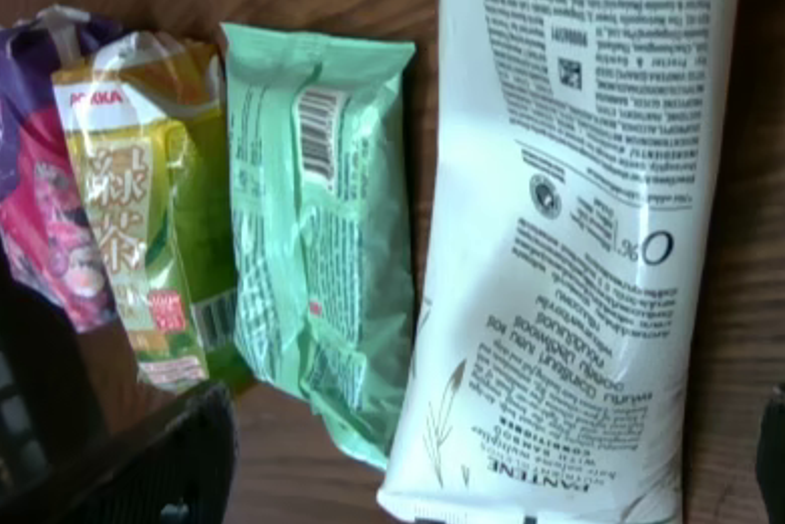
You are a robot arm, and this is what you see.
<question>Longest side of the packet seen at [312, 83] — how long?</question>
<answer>11.7 centimeters.</answer>
